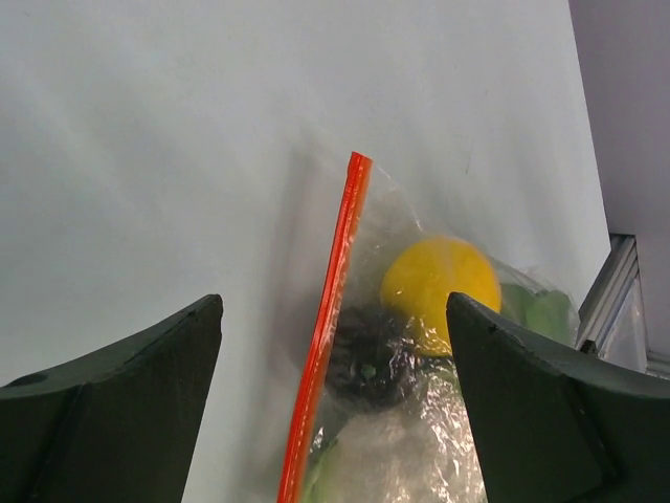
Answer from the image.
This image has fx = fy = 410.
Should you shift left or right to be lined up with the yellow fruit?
right

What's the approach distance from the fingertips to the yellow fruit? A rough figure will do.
approximately 8 cm

